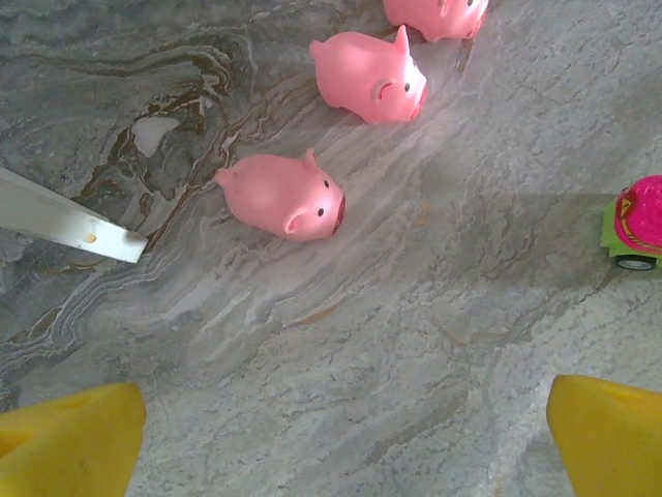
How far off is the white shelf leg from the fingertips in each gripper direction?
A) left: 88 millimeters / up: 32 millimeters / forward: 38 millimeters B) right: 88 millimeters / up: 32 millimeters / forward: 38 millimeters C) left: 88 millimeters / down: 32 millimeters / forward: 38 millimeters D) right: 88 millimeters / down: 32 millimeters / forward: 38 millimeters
A
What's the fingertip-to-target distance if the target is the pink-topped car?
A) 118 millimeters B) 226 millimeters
A
